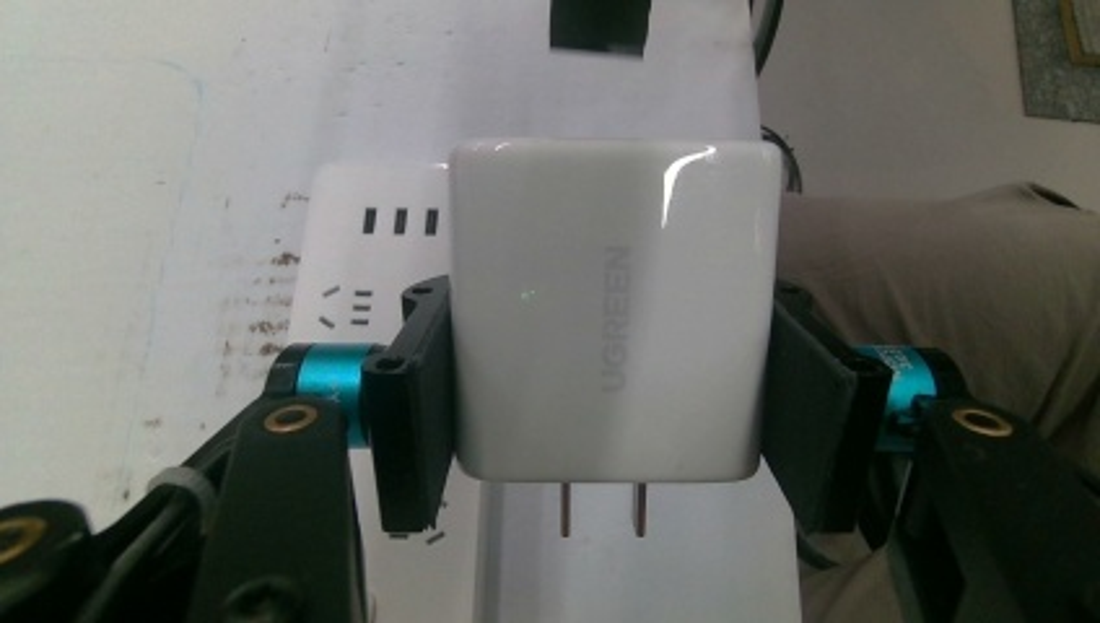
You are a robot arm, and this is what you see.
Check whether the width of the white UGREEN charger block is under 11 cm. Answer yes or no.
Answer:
yes
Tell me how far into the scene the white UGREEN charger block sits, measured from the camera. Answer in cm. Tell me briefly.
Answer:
The depth is 8.6 cm.
